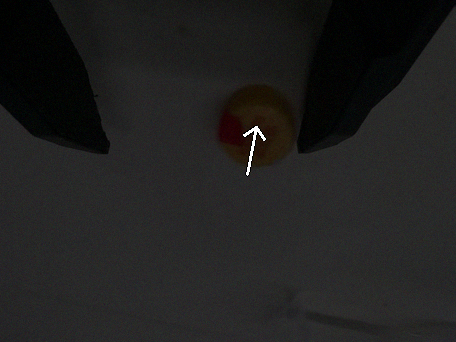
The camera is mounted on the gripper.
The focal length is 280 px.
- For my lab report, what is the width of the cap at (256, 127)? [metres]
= 0.027
